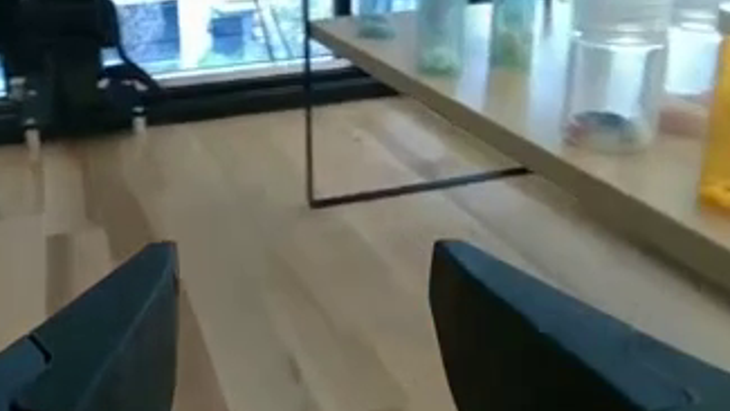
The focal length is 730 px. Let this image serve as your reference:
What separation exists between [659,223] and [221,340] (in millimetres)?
255

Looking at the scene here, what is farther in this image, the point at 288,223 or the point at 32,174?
the point at 32,174

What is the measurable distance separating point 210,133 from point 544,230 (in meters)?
0.347

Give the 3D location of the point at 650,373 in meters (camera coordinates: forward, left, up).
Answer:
(0.072, -0.025, -0.015)

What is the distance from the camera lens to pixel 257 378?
0.390m

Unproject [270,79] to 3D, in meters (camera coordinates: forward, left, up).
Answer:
(0.822, 0.109, 0.144)

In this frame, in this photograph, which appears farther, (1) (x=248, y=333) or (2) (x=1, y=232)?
(2) (x=1, y=232)

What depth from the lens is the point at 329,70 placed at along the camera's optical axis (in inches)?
34.24

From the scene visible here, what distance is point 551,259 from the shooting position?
1.713 ft

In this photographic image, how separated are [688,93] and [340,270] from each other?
9.85 inches

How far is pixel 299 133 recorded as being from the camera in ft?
2.419

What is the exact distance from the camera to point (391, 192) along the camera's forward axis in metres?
0.609

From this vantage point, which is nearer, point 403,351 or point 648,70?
point 648,70

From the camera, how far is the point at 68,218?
547 millimetres

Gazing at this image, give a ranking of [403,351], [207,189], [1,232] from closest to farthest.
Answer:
[403,351] < [1,232] < [207,189]

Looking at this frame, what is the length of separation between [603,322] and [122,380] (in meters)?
0.051

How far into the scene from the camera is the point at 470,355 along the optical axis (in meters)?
0.096

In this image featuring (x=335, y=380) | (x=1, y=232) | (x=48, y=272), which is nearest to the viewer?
(x=335, y=380)

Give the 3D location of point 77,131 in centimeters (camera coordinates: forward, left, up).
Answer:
(71.3, 29.6, 7.6)

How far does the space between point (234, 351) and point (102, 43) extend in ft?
1.392

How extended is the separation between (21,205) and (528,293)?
0.561 m

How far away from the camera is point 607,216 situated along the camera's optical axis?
26.7 cm

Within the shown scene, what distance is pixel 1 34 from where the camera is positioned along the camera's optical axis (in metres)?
0.650
